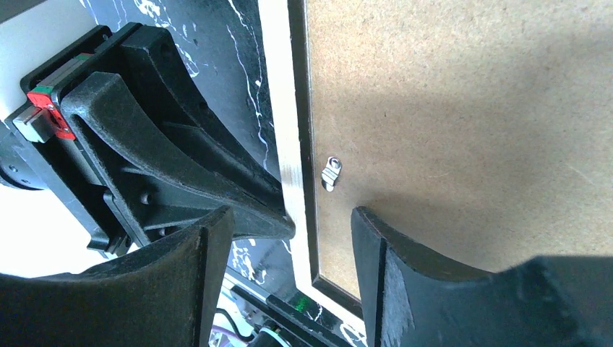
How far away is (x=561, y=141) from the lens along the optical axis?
0.294 feet

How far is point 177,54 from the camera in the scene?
0.486ft

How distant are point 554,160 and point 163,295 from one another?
4.58 inches

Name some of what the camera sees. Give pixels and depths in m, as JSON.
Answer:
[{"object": "small metal clip", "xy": [330, 172], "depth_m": 0.153}, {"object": "backing panel", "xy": [469, 109], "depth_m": 0.100}]

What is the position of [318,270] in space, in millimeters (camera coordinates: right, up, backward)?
(8, -64, -212)

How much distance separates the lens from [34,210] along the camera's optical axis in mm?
404

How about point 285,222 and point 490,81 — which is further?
point 285,222

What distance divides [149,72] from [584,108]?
0.504 ft

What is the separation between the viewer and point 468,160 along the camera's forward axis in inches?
4.26

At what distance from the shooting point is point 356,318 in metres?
0.194

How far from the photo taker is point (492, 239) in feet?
0.374

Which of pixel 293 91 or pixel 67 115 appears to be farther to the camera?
pixel 293 91

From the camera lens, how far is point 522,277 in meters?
0.039

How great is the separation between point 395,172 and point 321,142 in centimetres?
3.8

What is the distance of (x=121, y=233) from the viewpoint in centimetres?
16.2

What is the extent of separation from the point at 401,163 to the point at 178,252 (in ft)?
0.282

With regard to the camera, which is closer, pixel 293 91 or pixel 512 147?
pixel 512 147

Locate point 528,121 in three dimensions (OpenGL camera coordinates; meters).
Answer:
(0.066, 0.016, -0.092)
